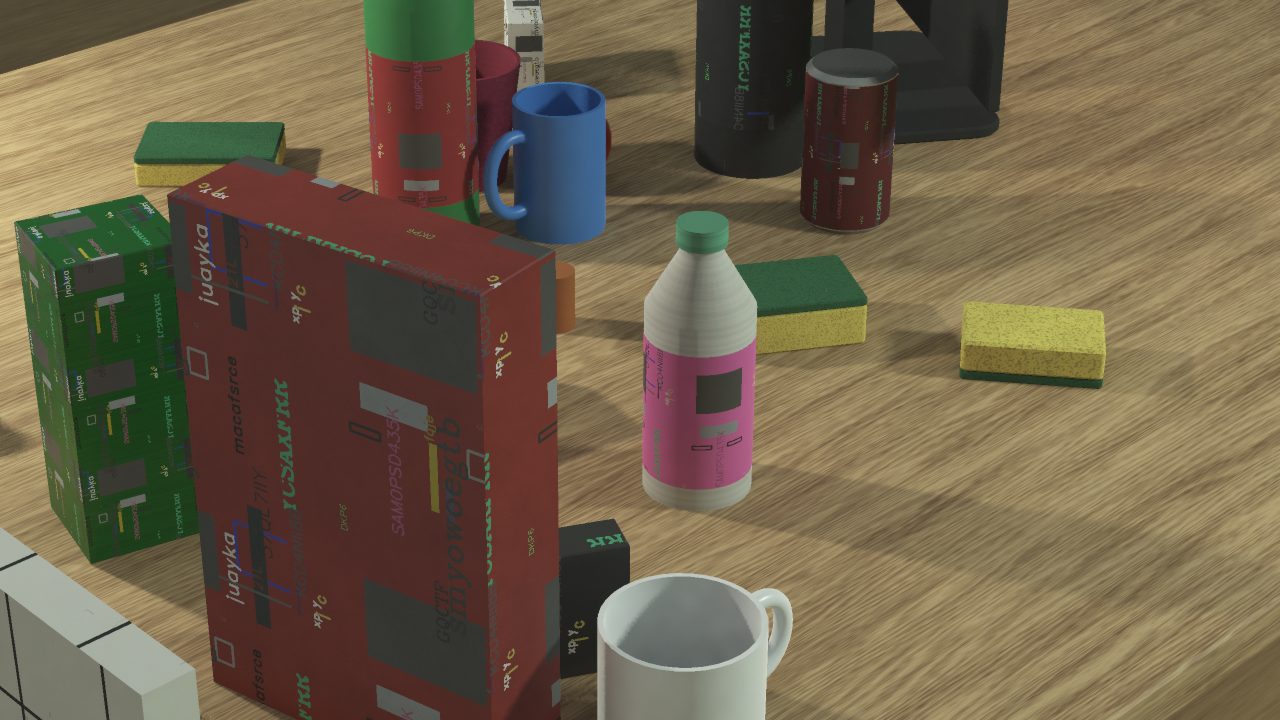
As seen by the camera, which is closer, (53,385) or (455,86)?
(53,385)

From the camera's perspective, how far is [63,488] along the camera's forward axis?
1385 millimetres

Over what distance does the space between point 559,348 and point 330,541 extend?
45.1cm

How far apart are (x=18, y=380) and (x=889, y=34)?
86.4 cm

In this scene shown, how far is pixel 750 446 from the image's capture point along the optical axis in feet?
4.69

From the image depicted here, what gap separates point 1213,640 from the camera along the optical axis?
1314mm

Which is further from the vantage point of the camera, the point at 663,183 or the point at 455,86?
the point at 663,183

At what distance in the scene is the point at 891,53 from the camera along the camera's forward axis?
2.05 metres

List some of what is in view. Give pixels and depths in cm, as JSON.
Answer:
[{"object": "box", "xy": [526, 38], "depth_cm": 193.8}, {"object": "sponge", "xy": [1032, 345], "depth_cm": 155.1}]

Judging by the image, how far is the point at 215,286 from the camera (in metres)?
1.14

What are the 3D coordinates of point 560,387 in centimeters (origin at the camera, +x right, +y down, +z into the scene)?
(-5.1, 1.8, 155.6)

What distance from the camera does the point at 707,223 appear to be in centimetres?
137.0

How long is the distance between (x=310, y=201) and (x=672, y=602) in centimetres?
28.0

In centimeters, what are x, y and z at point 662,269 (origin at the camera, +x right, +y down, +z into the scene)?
(1.6, -6.4, 170.6)

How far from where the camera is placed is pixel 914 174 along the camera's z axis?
185.3cm

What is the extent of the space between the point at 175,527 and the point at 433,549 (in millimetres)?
310

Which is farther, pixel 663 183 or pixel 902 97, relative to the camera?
pixel 902 97

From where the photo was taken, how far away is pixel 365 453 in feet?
3.71
